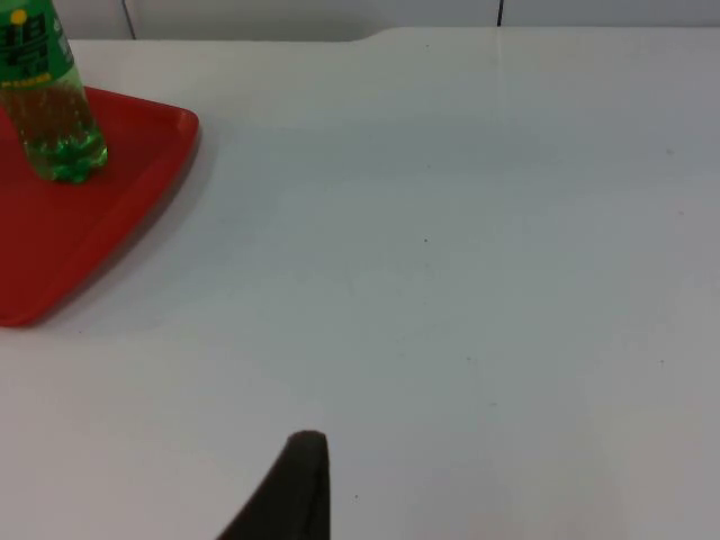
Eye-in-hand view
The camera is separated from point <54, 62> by 20 inches.
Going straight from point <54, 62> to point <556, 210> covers 16 inches.
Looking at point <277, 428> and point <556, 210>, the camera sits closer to point <277, 428>.
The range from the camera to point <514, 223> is 21 inches.
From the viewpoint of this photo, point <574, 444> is 16 inches away.
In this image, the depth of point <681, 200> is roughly 22 inches.
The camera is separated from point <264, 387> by 18 inches.
